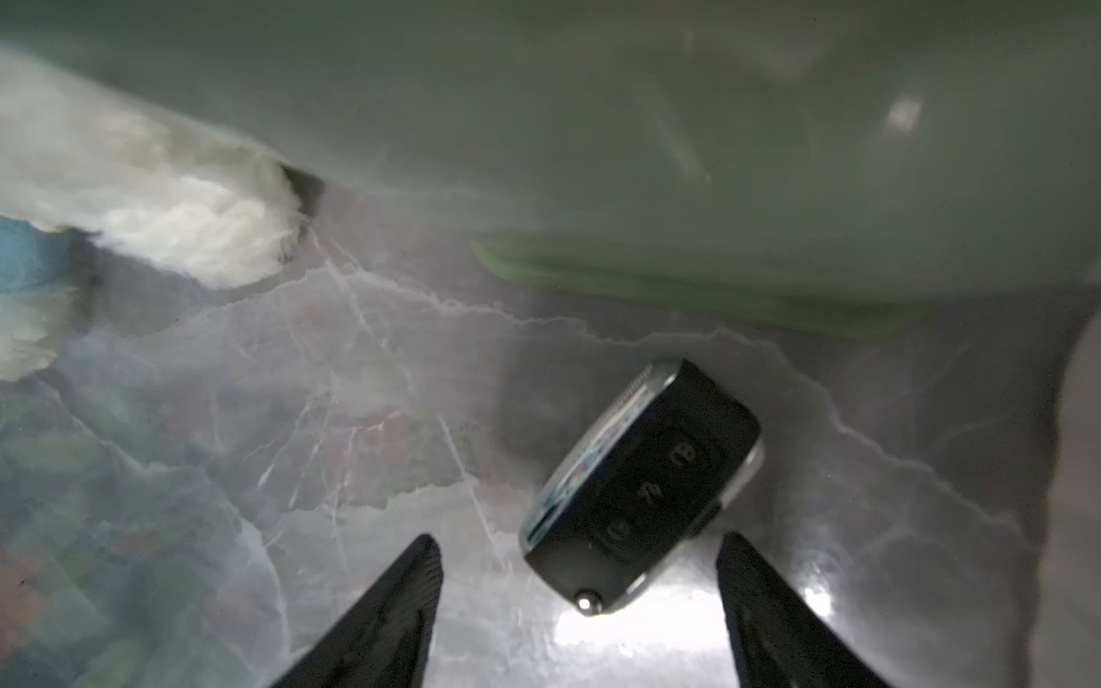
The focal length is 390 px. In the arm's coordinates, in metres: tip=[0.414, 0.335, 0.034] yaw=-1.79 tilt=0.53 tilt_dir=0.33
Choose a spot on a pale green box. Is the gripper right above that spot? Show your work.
Pale green box: pixel (684, 286)
Going straight down, the gripper lands at: (567, 555)
Offset right in the picture: about 0.027 m
Offset up in the picture: about 0.062 m
Picture right, in the arm's axes = (cos(yaw), sin(yaw)) = (cos(-1.79), sin(-1.79)) = (-0.217, -0.976)
Picture up, in the arm's axes = (-sin(yaw), cos(yaw)) = (0.976, -0.217)
Move = offset right * picture right + offset up * picture up = 0.027 * (-0.217, -0.976) + 0.062 * (0.976, -0.217) = (0.055, -0.040) m
Target = tip + move = (0.414, 0.335) + (0.055, -0.040) = (0.469, 0.295) m
Distance to move = sqrt(0.055^2 + (-0.040)^2) = 0.068 m
Lined up (within 0.02 m)? 0.068 >= 0.02, so no
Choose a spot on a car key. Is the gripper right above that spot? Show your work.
Car key: pixel (643, 488)
Going straight down, the gripper lands at: (567, 555)
Offset right in the picture: about 0.018 m
Offset up in the picture: about 0.018 m
Picture right, in the arm's axes = (cos(yaw), sin(yaw)) = (cos(-1.79), sin(-1.79)) = (-0.217, -0.976)
Picture up, in the arm's axes = (-sin(yaw), cos(yaw)) = (0.976, -0.217)
Move = offset right * picture right + offset up * picture up = 0.018 * (-0.217, -0.976) + 0.018 * (0.976, -0.217) = (0.014, -0.021) m
Target = tip + move = (0.414, 0.335) + (0.014, -0.021) = (0.428, 0.314) m
Distance to move = sqrt(0.014^2 + (-0.021)^2) = 0.025 m
Lined up (within 0.02 m)? 0.025 >= 0.02, so no
